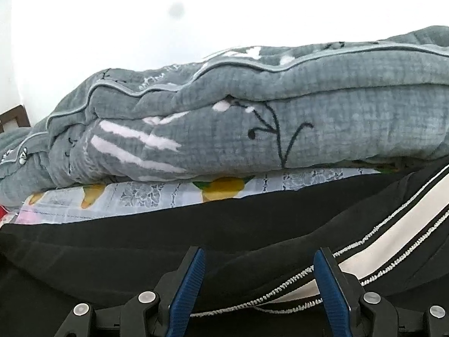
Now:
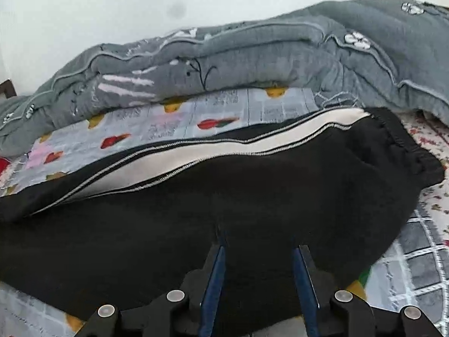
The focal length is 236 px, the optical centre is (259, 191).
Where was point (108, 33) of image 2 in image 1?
[128, 56]
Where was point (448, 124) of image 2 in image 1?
out of view
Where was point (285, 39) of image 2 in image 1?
[440, 83]
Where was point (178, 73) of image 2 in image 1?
[230, 130]
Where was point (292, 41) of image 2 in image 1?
out of view
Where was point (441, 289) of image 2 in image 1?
out of view
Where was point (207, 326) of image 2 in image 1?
on the gripper
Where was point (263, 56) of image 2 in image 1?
[405, 111]
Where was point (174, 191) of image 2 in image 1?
out of view
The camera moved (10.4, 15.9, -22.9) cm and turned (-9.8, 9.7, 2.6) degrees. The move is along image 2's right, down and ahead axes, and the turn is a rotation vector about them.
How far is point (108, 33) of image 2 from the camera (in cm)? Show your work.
Same point in image 1: (128, 56)
Lens distortion: too large to triangulate
Depth ~ 59.4 cm
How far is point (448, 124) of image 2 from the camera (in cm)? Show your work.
Same point in image 1: out of view, so can't triangulate
Depth ~ 33.1 cm
